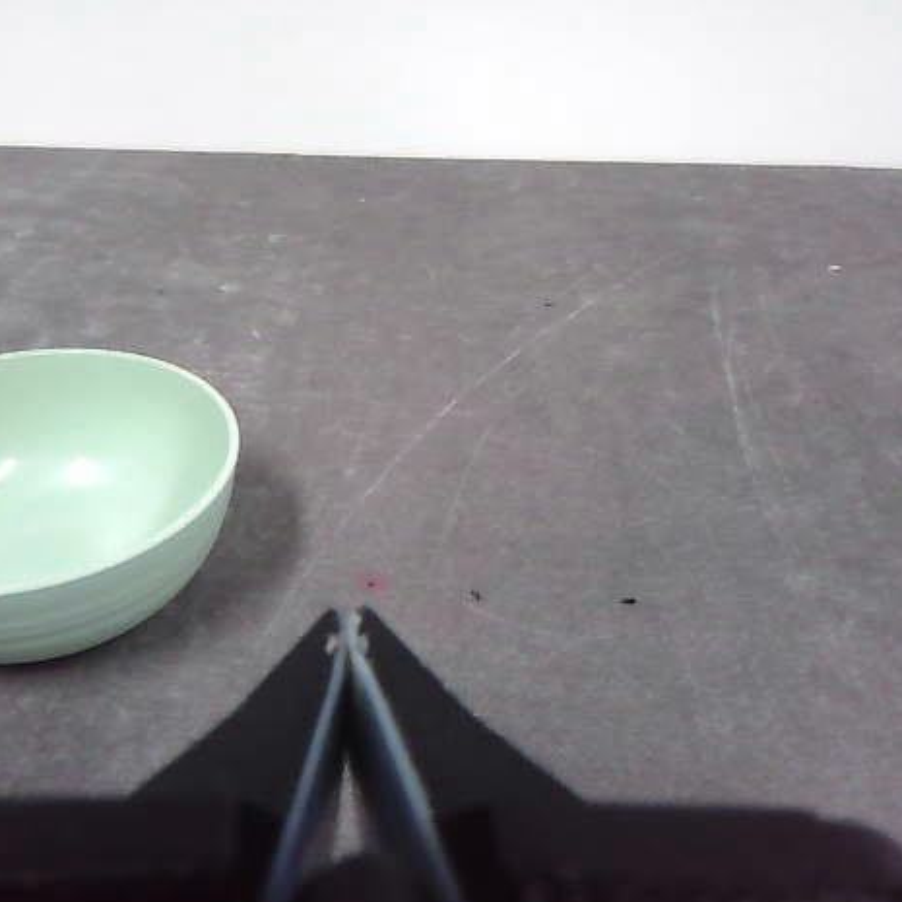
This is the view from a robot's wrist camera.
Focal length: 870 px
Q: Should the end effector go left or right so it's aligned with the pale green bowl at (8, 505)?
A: left
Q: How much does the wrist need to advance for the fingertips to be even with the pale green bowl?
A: about 0.187 m
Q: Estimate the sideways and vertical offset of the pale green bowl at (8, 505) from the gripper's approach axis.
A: 0.128 m to the left and 0.062 m down
